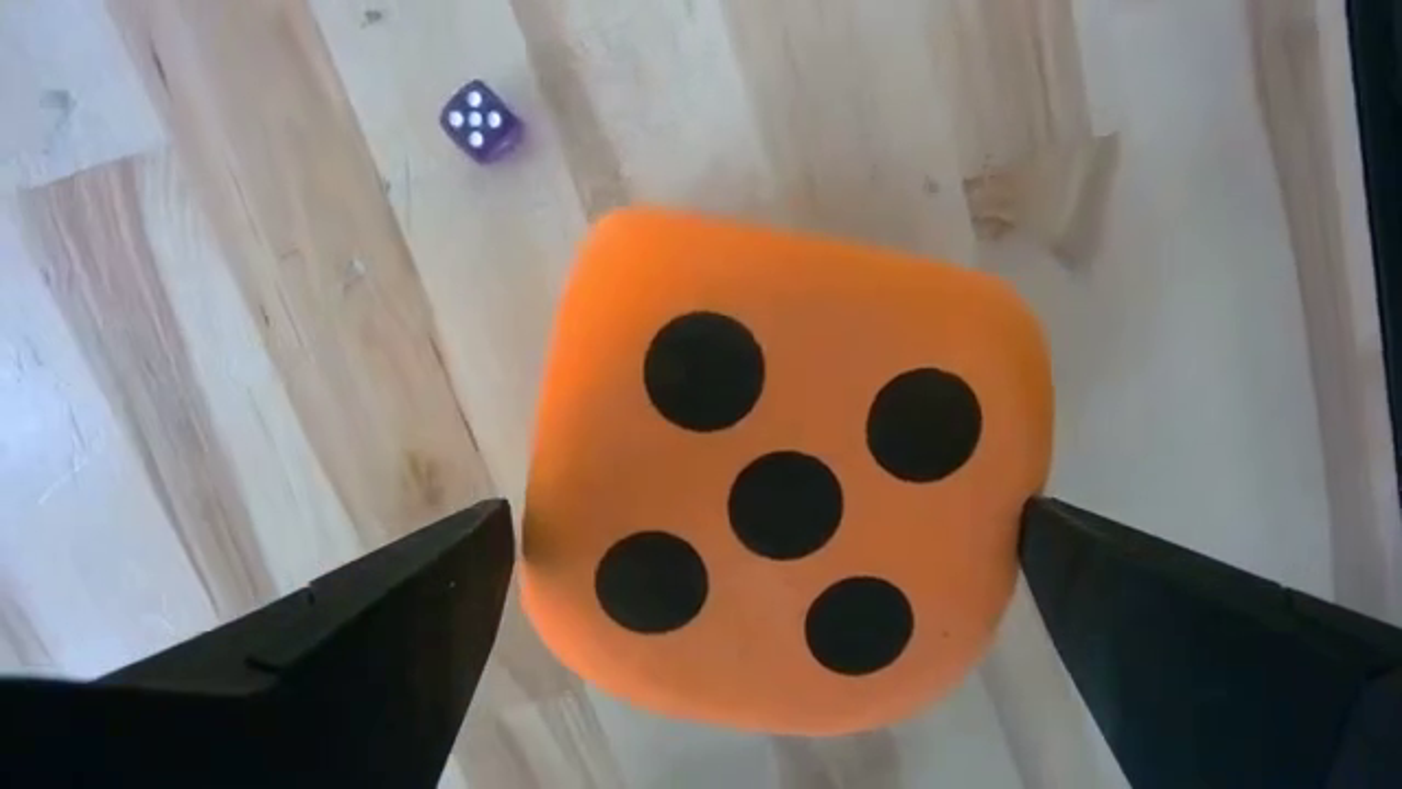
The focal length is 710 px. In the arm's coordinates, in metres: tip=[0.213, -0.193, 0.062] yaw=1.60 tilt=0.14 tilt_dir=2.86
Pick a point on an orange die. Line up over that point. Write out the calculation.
Orange die: at (787, 527)
Going straight down, the gripper lands at: (772, 524)
Gap right in the image ≈ 0.001 m
Gap up in the image ≈ 0.004 m
Image right, in the arm's axes = (cos(yaw), sin(yaw)) = (cos(1.60), sin(1.60)) = (-0.029, 1.000)
Image up, in the arm's axes = (-sin(yaw), cos(yaw)) = (-1.000, -0.029)
Move = gap right × image right + gap up × image up = 0.001 × (-0.029, 1.000) + 0.004 × (-1.000, -0.029) = (-0.004, 0.001) m
Target = tip + move = (0.213, -0.193) + (-0.004, 0.001) = (0.209, -0.192) m
Distance to move = √((-0.004)² + 0.001²) = 0.004 m
Already lined up (within 0.02 m)? 0.004 < 0.02, so yes
